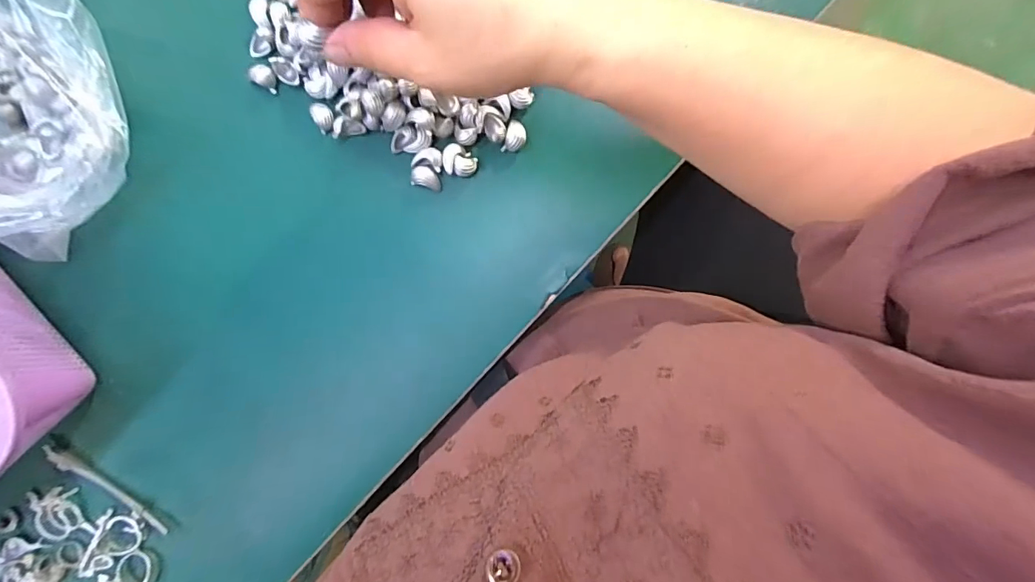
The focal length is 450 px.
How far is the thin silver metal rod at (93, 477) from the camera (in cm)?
30.7
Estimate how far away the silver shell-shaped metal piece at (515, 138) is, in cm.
28.3
